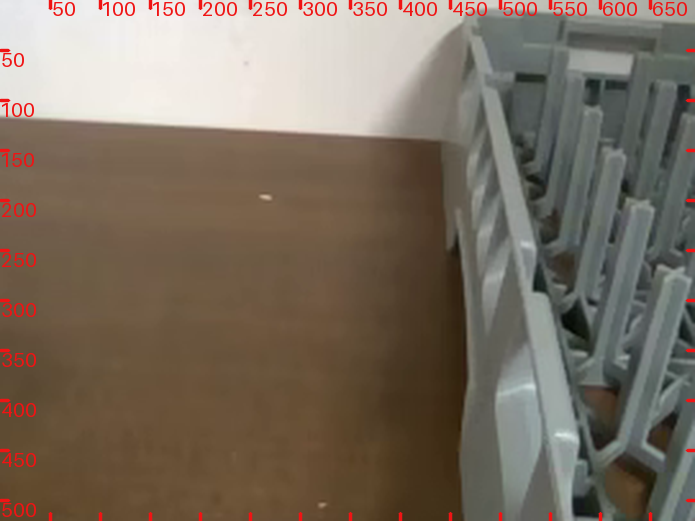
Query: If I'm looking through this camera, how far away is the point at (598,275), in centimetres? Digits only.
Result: 42.0
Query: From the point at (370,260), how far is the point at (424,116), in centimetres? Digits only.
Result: 17.9
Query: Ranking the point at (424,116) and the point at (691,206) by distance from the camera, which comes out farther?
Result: point at (424,116)
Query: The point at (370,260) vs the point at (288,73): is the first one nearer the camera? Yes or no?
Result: Yes
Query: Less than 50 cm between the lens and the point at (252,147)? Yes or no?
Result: No
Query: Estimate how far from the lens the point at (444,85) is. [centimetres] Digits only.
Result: 59.6
